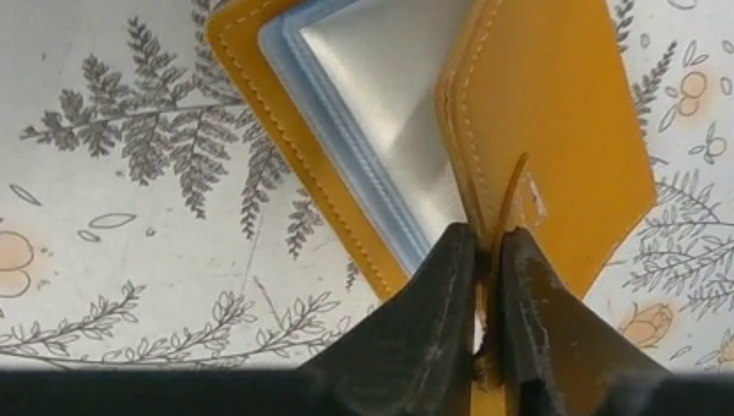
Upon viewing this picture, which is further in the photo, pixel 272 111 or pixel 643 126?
pixel 643 126

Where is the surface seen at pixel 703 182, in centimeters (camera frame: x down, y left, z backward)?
(-0.8, -10.4, -22.3)

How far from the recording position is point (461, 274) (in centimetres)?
11.5

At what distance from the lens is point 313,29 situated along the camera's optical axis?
15.6 cm

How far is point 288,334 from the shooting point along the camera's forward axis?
0.209m

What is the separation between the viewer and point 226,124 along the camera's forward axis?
0.587 feet

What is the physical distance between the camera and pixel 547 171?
0.514 ft

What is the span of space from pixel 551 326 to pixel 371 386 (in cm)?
2.7

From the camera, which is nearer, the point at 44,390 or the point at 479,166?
the point at 44,390

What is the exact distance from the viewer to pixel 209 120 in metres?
0.178

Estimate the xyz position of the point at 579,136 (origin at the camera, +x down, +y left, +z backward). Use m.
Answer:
(-0.016, -0.047, -0.164)

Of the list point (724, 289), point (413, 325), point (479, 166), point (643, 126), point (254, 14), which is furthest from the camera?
point (724, 289)

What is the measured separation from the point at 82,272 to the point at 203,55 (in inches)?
2.27

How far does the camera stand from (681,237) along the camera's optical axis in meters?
0.231

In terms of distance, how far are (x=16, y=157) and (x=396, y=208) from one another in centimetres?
8.0

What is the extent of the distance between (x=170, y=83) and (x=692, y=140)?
0.145m

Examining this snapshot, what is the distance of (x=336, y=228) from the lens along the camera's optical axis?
0.192m

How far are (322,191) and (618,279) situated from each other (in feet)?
0.336

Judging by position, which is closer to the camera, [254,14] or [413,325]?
[413,325]

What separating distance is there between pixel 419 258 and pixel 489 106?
62 millimetres

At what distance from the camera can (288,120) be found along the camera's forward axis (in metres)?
0.174

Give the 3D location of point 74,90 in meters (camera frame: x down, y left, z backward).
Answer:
(-0.025, 0.059, -0.168)

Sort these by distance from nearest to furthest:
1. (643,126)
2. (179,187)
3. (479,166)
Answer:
(479,166)
(179,187)
(643,126)
